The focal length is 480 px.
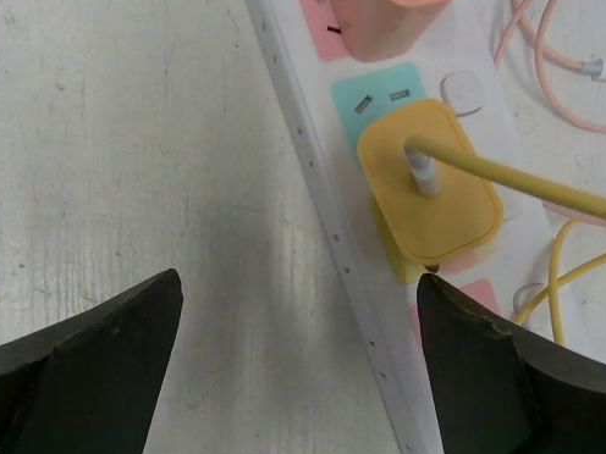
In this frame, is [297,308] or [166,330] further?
[297,308]

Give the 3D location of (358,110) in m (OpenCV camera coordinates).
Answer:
(0.020, -0.041, 0.169)

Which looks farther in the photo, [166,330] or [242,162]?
[242,162]

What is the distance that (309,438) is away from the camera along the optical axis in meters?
0.189

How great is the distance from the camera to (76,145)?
7.25 inches

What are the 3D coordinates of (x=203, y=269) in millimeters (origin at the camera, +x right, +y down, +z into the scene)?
(-39, 16, 188)

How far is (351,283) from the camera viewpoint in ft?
0.606

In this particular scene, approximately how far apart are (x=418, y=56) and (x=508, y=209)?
0.233ft

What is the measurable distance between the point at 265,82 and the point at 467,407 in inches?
5.72

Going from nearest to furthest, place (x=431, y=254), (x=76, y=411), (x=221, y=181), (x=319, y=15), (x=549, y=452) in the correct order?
(x=549, y=452) < (x=76, y=411) < (x=431, y=254) < (x=319, y=15) < (x=221, y=181)

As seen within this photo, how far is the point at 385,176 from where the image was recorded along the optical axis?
0.451ft

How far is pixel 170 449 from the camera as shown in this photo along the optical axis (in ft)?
0.597

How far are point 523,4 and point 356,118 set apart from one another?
4.27 inches

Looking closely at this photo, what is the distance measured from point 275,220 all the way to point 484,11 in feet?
0.434

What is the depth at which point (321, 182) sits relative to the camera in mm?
176

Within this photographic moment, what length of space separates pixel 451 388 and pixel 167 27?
0.550 feet

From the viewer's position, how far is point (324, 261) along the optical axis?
194 millimetres

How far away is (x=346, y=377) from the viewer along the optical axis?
0.632 feet

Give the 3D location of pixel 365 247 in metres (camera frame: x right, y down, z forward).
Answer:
(0.022, 0.007, 0.169)

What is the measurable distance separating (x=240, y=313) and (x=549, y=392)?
0.137m

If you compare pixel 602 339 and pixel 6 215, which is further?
pixel 602 339

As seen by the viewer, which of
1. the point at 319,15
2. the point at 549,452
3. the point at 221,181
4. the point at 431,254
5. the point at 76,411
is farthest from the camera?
the point at 221,181

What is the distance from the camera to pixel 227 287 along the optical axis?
189mm
